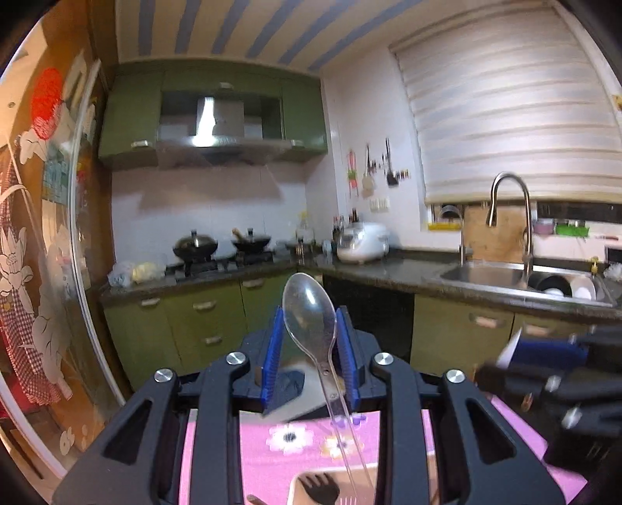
So which is further, the point at <431, 110> or the point at <378, 158>?
The point at <378, 158> is farther.
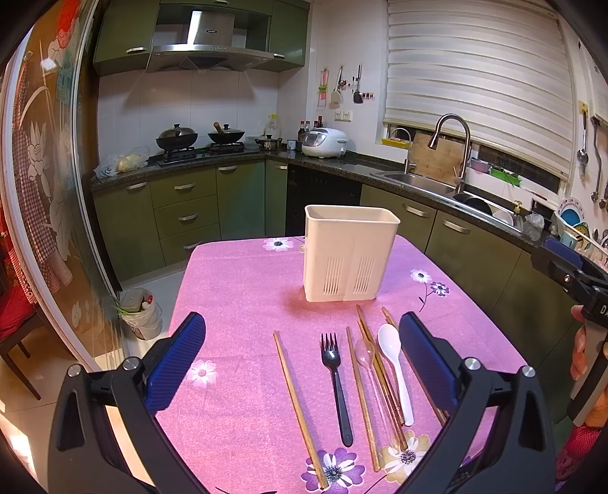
So which is further, the point at <133, 220> or the point at <387, 164>?
The point at <387, 164> is farther.
